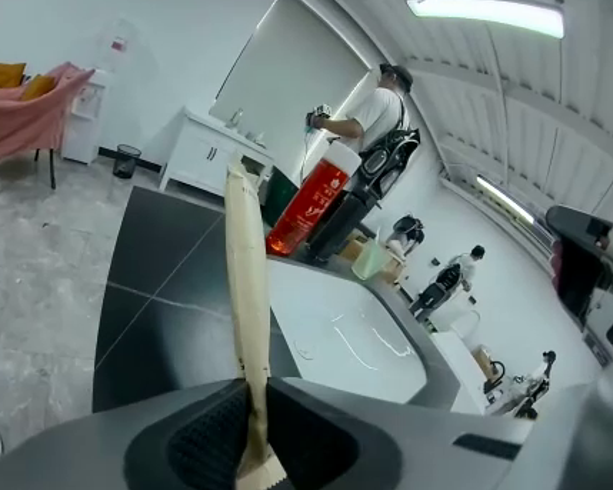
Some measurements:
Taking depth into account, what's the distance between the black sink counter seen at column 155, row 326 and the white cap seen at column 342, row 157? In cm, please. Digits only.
33.8
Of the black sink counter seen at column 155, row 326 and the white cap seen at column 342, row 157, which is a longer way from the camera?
white cap
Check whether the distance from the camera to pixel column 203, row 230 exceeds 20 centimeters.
Yes
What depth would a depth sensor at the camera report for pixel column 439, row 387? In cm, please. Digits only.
41.3
